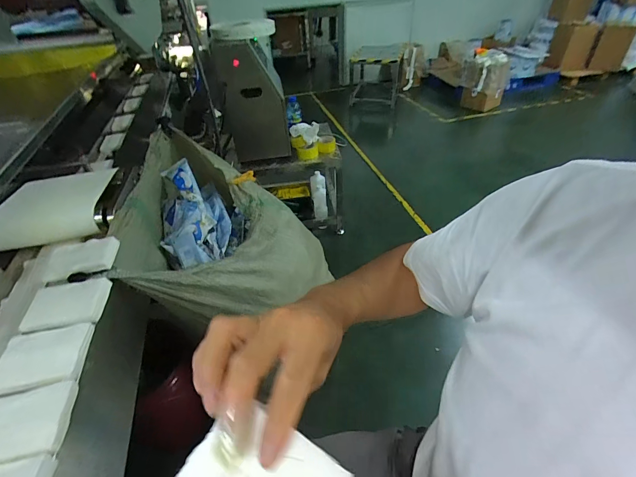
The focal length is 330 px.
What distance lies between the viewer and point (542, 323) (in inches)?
8.95

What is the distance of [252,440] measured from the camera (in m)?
0.220

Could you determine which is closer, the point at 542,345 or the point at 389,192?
the point at 542,345

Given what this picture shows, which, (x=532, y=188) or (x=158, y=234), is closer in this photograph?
(x=532, y=188)

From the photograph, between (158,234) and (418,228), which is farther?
(418,228)

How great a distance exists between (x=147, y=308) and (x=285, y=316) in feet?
1.570

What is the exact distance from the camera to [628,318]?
0.182 m

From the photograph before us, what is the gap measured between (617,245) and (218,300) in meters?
0.640

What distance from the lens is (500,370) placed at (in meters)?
0.249

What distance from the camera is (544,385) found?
0.210 meters

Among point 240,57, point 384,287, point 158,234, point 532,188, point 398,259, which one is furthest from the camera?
point 240,57

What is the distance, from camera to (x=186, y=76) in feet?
5.557

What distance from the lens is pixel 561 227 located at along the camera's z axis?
23.8 centimetres

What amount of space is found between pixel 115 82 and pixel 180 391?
154.1 centimetres

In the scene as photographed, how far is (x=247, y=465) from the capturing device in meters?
0.223

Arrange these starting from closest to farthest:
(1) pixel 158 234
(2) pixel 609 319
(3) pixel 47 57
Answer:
(2) pixel 609 319, (3) pixel 47 57, (1) pixel 158 234

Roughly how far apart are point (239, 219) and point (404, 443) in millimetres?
730

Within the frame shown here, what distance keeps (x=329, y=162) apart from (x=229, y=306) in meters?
1.062

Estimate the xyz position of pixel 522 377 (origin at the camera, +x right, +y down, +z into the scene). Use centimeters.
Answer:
(14.0, 9.5, 22.8)

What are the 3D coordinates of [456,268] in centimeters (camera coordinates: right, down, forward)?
(14.7, 3.2, 35.2)

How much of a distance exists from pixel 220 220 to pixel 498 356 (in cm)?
79.6

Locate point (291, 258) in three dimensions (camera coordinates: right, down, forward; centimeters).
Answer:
(-6.8, 5.2, 86.9)

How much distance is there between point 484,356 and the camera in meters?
0.273
